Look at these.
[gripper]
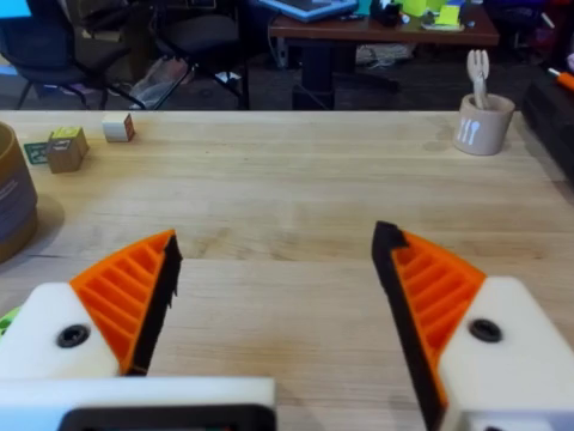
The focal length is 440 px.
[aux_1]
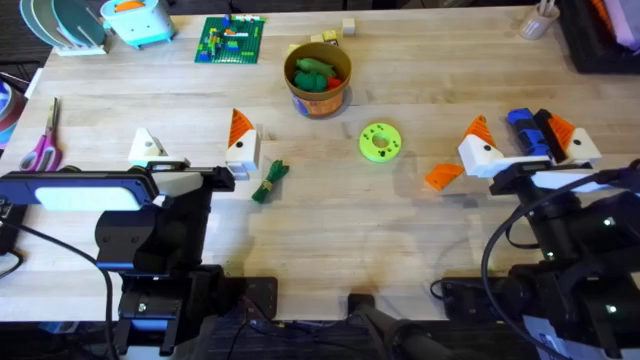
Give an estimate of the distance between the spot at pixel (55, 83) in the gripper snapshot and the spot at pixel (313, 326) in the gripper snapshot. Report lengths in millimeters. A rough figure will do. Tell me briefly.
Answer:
Looks like 2164 millimeters.
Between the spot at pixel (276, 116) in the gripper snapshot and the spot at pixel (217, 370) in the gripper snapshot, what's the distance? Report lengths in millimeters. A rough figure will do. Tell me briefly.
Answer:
approx 418 millimeters
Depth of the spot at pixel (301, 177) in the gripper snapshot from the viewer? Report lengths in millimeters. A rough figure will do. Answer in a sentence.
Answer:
The camera is 520 millimeters from the spot at pixel (301, 177) in the gripper snapshot.
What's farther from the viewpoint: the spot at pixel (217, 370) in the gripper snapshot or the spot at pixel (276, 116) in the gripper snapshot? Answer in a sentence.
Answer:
The spot at pixel (276, 116) in the gripper snapshot sits farther back.
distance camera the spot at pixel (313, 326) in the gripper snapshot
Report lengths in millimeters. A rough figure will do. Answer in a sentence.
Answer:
I'd say 356 millimeters.
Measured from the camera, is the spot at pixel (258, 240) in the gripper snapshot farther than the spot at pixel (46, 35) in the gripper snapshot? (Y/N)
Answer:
N
